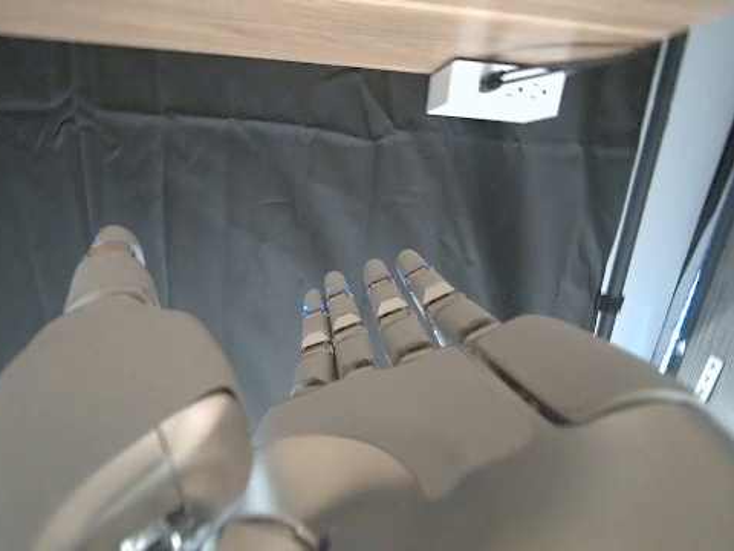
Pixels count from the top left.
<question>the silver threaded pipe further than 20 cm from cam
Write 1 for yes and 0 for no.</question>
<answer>I'd need a view that shows the silver threaded pipe, and this one doesn't.</answer>
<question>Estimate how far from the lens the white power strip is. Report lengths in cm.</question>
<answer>44.0 cm</answer>
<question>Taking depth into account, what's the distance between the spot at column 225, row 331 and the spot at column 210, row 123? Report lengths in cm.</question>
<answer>27.8 cm</answer>
